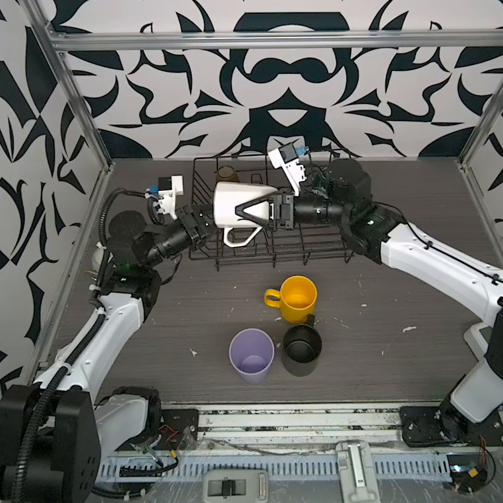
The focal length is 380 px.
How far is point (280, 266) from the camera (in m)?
0.991
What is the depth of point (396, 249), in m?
0.563
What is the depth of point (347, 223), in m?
0.619
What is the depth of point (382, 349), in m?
0.856
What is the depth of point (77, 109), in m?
1.096
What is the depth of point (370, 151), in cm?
125.7
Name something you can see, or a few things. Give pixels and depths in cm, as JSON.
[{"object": "black mug", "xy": [302, 345], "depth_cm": 85.4}, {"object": "lavender plastic cup", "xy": [252, 350], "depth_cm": 73.5}, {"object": "yellow mug", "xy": [296, 297], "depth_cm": 91.8}]
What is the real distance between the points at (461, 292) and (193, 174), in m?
0.740
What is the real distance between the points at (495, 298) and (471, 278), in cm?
3.8
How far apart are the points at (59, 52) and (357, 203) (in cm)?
85.1
